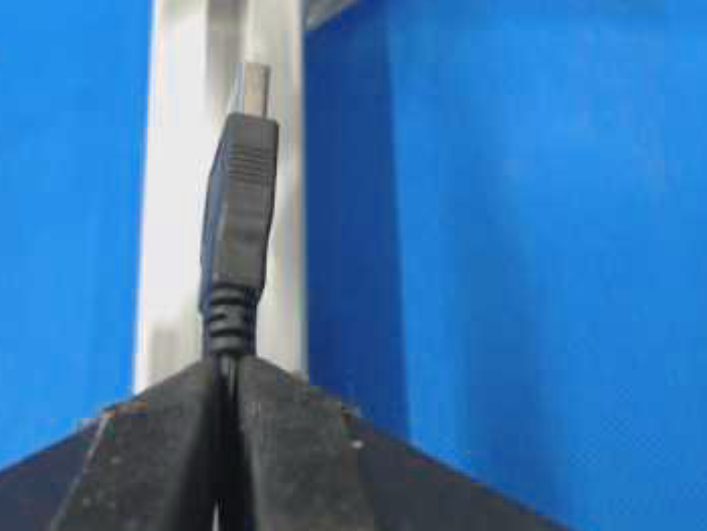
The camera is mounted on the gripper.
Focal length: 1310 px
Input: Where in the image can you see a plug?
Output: column 239, row 208
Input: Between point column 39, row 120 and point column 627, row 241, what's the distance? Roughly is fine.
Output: Around 125 millimetres, point to point.
